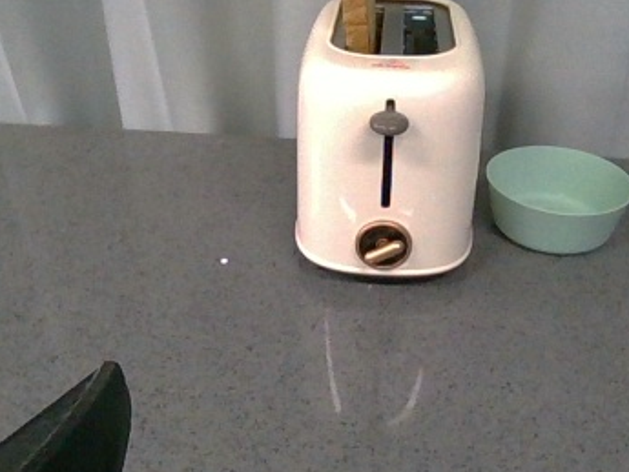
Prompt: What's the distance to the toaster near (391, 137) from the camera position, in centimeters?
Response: Roughly 46.5 cm

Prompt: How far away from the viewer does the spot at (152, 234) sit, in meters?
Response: Roughly 0.615 m

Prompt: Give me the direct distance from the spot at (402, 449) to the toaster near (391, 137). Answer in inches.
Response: Roughly 7.5 in

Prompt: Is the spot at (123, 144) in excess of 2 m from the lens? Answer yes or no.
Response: No

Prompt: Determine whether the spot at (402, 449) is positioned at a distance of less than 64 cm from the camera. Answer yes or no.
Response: Yes

